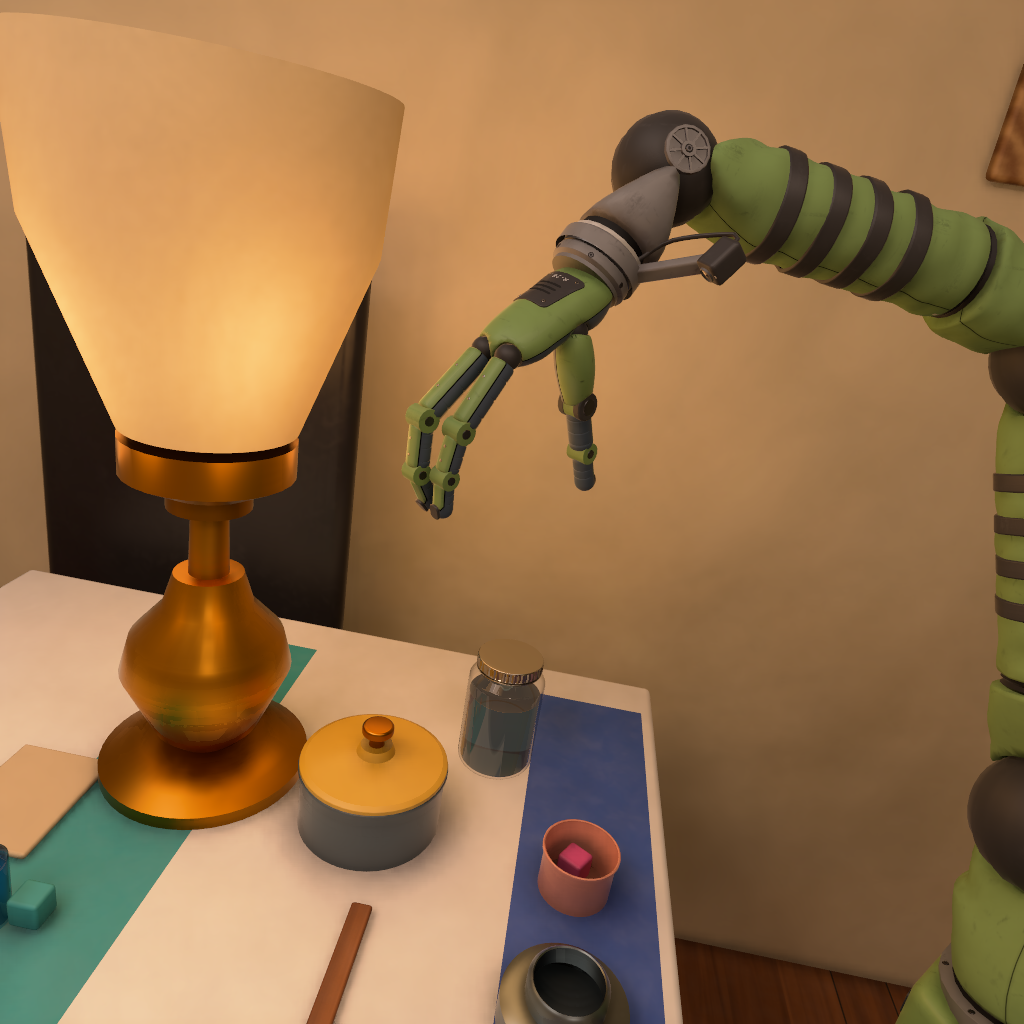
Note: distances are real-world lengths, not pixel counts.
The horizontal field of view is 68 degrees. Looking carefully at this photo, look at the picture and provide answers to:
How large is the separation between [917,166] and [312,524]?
45.57 inches

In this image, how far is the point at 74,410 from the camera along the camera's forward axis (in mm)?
1302

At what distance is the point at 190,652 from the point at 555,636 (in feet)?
2.914

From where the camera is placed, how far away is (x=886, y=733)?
1570 mm

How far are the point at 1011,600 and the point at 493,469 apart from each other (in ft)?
3.160

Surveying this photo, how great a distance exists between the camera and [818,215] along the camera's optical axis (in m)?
0.534

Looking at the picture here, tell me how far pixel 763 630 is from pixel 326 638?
0.856 metres

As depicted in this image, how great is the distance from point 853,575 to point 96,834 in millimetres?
1299

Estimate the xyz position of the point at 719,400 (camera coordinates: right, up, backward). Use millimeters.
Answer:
(377, 203, -1380)

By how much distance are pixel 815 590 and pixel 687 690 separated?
1.091 ft

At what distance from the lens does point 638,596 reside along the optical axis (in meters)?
1.529

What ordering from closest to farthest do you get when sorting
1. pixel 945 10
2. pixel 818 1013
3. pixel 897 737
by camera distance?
pixel 945 10
pixel 897 737
pixel 818 1013

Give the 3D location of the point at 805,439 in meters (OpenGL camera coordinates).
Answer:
(0.535, 0.132, -1.386)

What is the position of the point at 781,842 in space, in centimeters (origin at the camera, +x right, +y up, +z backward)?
(60.0, -73.6, -169.2)

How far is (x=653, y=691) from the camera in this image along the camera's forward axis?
1599 millimetres

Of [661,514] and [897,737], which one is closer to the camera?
[661,514]

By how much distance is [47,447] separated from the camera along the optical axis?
1.332 m

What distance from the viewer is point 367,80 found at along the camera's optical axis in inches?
49.89

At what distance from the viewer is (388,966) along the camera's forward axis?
72.6 centimetres

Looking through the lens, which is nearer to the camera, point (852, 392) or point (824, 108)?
point (824, 108)

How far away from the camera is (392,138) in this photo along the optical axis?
68.2cm

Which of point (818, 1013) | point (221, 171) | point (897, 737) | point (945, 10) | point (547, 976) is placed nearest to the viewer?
point (221, 171)
